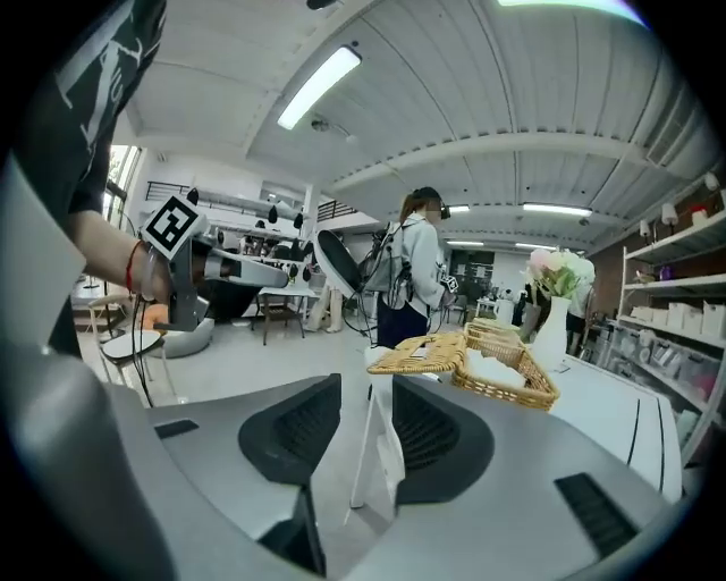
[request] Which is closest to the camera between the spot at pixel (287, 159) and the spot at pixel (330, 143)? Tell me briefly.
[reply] The spot at pixel (330, 143) is the nearer one.
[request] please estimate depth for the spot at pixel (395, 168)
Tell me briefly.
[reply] Somewhere near 2.40 m.
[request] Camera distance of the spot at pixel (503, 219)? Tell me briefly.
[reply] 3.34 m from the camera.
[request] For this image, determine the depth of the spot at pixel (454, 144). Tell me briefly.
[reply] Estimated at 1.70 m.
